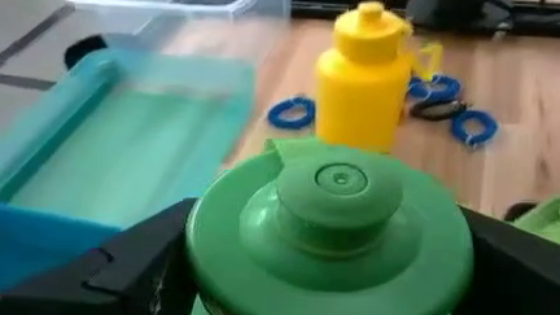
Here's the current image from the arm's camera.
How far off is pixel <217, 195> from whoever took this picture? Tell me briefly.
About 9.3 centimeters.
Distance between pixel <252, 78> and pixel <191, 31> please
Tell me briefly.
approx 10.1 centimeters
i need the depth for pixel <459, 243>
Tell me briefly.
About 8.3 centimeters.
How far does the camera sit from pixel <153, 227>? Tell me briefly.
8.2 centimeters from the camera.
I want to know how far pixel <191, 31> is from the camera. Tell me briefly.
It's about 53.4 centimeters away.
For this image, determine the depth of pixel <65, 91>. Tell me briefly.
Somewhere near 58.1 centimeters.
